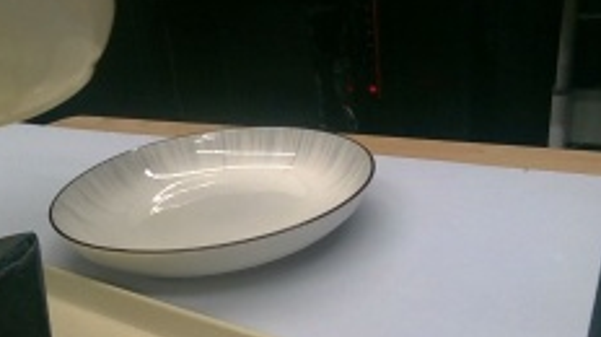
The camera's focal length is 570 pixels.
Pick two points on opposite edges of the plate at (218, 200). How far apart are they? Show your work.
Actual size ≈ 16.6 cm
Opposite edges: (56, 229), (370, 176)
Size in pixels = √((370 − 56)² + (229 − 176)²) = 318 px
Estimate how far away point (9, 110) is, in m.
0.218
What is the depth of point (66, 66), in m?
0.215
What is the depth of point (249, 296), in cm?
26.0
